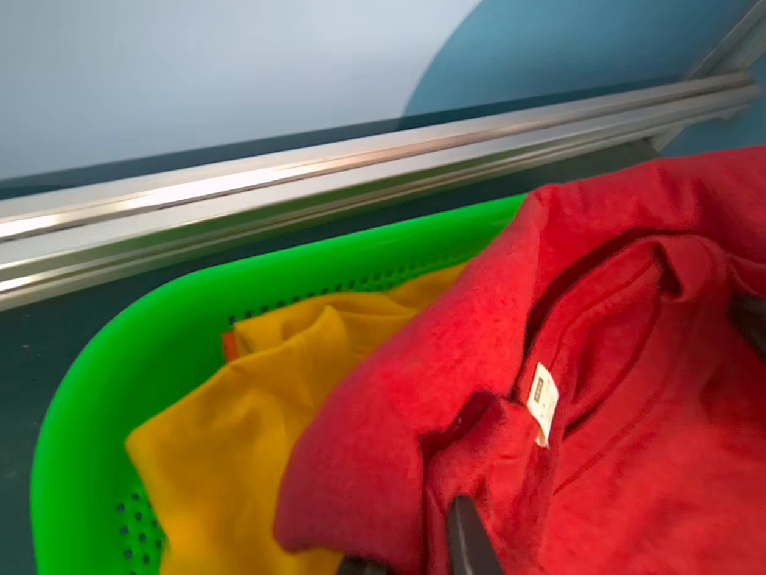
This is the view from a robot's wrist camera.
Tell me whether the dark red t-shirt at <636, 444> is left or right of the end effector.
right
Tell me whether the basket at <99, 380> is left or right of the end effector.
left
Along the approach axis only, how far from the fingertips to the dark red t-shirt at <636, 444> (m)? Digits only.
0.065
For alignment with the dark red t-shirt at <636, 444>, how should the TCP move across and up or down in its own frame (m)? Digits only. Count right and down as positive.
(0.095, 0.069)
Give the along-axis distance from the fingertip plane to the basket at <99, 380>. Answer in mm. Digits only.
48
